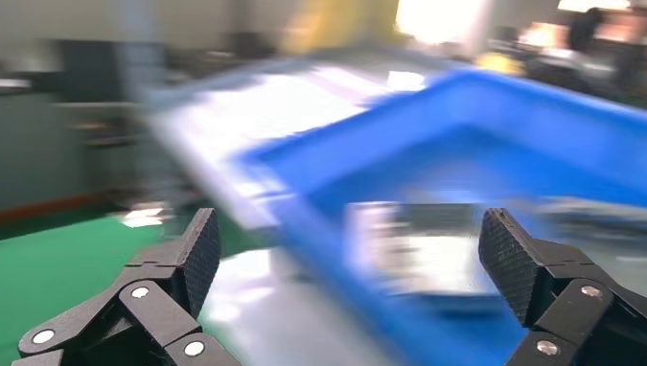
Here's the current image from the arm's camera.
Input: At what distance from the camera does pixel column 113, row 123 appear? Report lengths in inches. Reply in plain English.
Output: Relative to the camera, pixel column 113, row 123 sits at a depth of 71.6in.
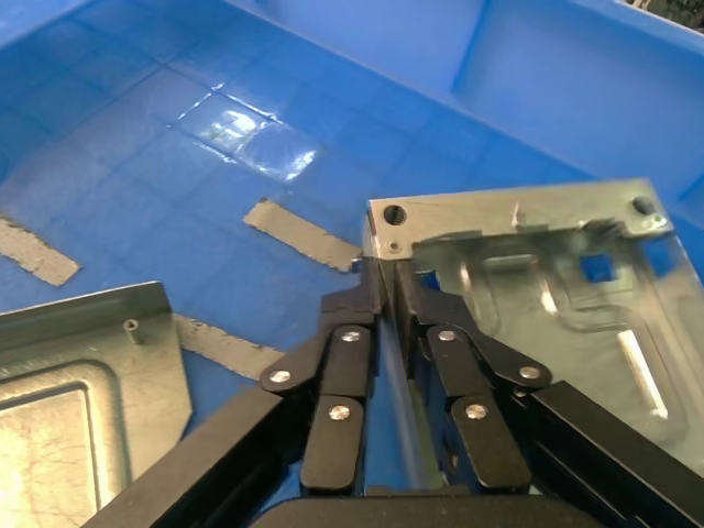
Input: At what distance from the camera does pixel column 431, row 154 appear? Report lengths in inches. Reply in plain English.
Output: Relative to the camera, pixel column 431, row 154 sits at a depth of 10.3in.
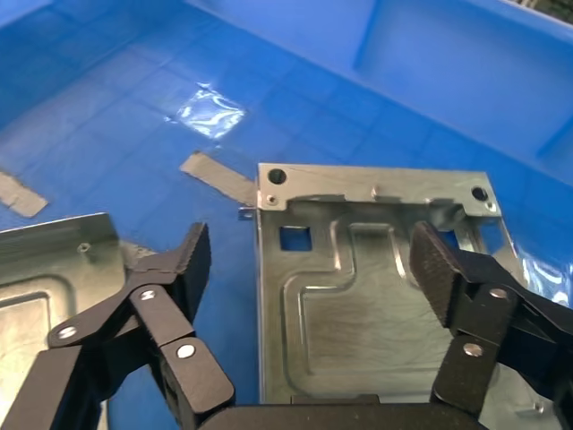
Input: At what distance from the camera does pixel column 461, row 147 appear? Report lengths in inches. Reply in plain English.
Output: Relative to the camera, pixel column 461, row 147 sits at a depth of 10.4in.
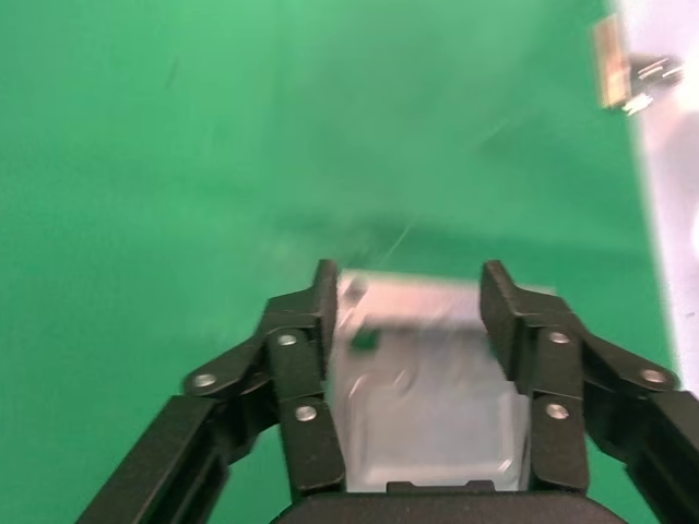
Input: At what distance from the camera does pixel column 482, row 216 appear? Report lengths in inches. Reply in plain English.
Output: Relative to the camera, pixel column 482, row 216 sits at a depth of 10.5in.
